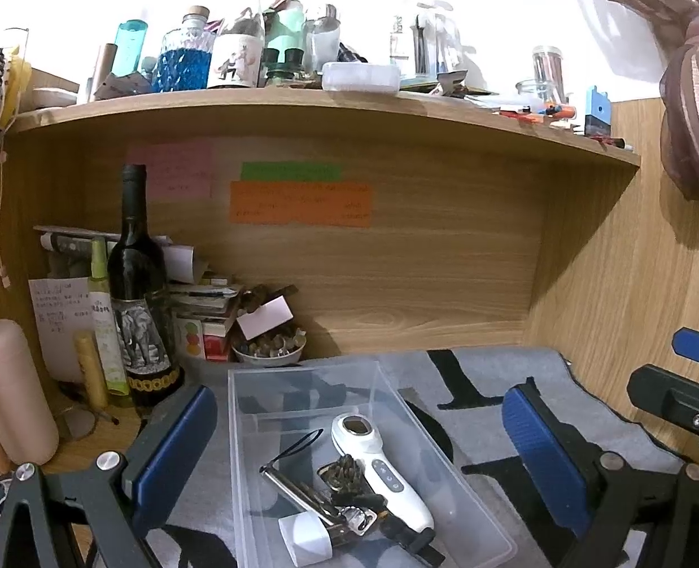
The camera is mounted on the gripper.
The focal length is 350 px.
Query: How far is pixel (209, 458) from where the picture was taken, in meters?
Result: 0.293 meters
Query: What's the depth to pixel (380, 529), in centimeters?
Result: 22.5 centimeters
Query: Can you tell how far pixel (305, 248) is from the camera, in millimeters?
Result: 469 millimeters
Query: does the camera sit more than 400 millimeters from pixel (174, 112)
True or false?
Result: false
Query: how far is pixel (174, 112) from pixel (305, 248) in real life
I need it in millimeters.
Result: 259 millimeters
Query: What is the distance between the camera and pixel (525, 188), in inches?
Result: 19.7 inches
